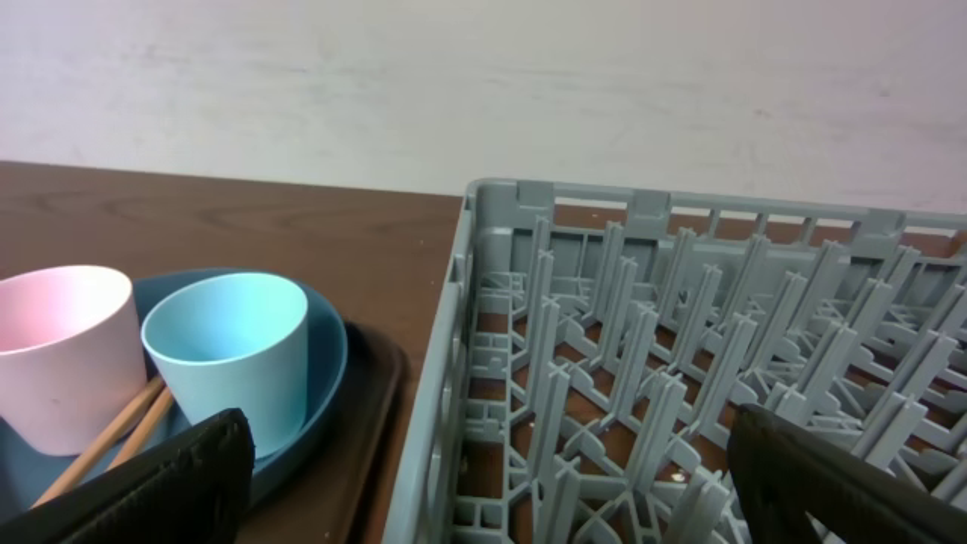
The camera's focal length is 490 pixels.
From the camera's view, which side of the pink cup @ x=71, y=355 should I push, left or right, to slide it toward the light blue cup @ x=222, y=331?

left

Trimming one side off the image so that the pink cup @ x=71, y=355 is cut out, which side goes, the left or right?

left

